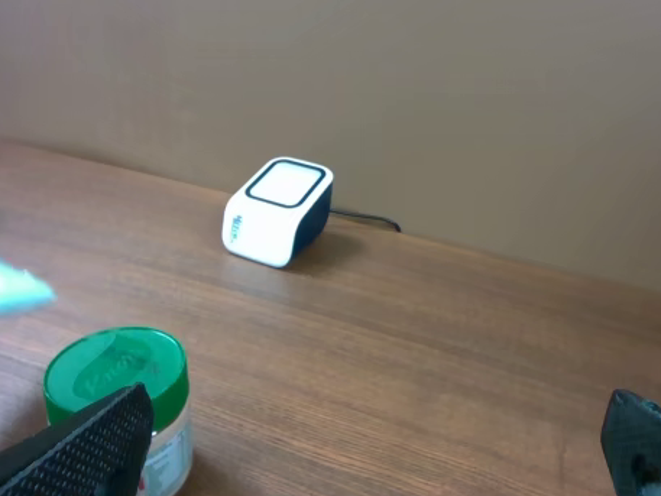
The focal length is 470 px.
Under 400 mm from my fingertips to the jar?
Yes
